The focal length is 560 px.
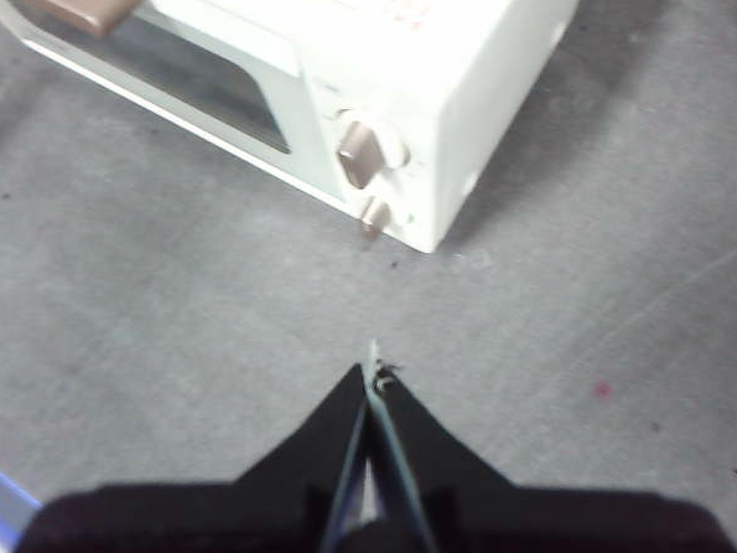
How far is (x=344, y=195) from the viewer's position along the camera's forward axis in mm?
340

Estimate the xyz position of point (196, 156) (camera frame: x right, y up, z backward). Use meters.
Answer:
(-0.132, 0.092, -0.429)

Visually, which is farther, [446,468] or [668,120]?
[668,120]

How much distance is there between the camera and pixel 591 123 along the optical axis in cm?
40.6

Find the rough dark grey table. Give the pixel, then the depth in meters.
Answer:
(190, 310), 0.394 meters

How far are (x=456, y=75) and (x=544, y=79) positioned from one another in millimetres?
249

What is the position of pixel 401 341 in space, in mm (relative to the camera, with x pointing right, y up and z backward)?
(23, -44, -376)

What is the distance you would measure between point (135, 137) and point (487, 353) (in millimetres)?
313

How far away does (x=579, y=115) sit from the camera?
0.409 m

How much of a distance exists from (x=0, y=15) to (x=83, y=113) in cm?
8.4

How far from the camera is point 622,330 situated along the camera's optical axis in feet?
1.196

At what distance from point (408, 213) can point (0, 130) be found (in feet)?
1.169

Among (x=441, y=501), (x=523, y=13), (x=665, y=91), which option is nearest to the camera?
(x=441, y=501)

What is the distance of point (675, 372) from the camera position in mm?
354

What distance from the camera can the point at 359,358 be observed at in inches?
14.77

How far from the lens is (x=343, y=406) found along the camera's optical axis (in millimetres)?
104

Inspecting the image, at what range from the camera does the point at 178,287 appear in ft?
1.312

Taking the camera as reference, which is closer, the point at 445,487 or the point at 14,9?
the point at 445,487
